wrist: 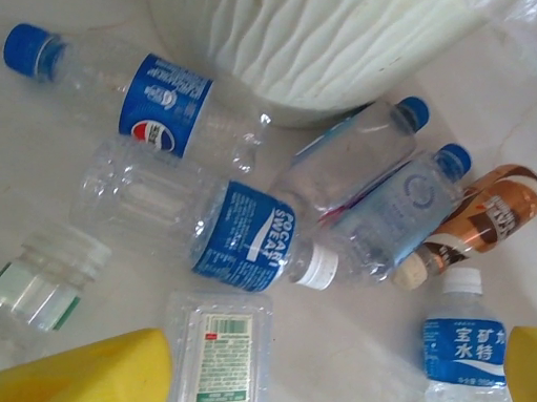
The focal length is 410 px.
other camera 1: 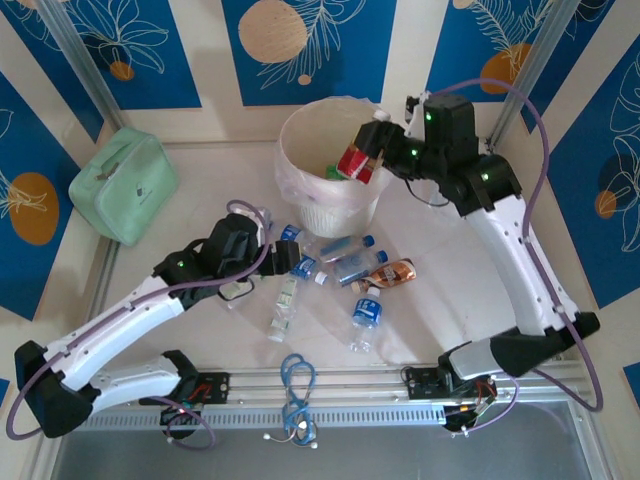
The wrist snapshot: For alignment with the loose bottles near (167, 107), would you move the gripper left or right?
left
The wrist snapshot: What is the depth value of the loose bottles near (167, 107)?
~246 millimetres
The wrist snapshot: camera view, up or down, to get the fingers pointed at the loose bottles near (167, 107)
up
